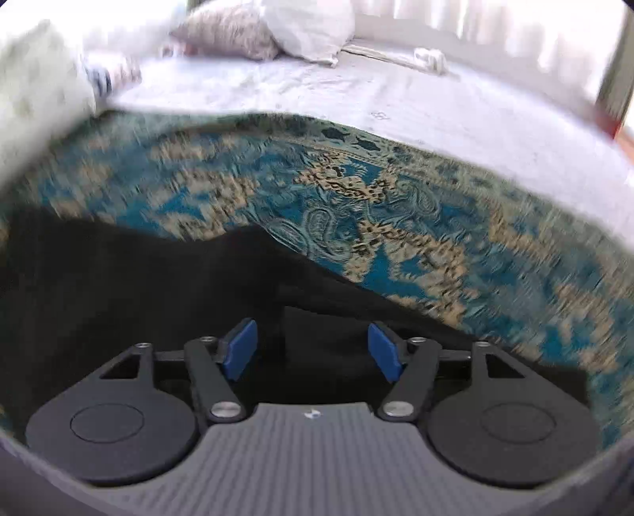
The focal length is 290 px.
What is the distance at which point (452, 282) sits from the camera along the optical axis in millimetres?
241

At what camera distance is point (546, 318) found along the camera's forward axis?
8.56 inches

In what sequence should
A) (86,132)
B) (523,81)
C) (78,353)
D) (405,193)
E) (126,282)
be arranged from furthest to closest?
(523,81) > (86,132) > (405,193) > (126,282) > (78,353)

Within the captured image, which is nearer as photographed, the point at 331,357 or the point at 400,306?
the point at 331,357

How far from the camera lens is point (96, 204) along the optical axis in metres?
0.287

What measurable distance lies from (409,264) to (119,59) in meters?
1.007

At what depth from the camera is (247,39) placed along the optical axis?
0.704m

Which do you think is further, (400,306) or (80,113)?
(80,113)

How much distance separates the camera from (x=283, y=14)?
0.625 m

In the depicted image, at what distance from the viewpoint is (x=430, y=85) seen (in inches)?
26.67

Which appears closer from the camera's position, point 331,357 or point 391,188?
point 331,357

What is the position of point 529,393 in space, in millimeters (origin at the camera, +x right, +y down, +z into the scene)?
(53, 34, 52)

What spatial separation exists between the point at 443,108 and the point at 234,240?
56.6 cm

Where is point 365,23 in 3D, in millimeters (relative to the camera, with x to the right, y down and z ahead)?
(238, -1049, 1044)

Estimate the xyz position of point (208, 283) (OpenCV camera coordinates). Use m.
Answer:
(-0.075, 0.021, 0.203)

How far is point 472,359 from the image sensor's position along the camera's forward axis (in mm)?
74

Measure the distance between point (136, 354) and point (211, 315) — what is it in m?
0.116

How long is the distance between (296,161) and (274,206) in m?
0.088

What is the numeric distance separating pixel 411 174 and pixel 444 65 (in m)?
0.809

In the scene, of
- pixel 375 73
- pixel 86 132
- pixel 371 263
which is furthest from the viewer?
pixel 375 73

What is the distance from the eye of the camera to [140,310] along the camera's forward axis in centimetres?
19.1

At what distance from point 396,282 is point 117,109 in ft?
2.116

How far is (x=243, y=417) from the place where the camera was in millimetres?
55
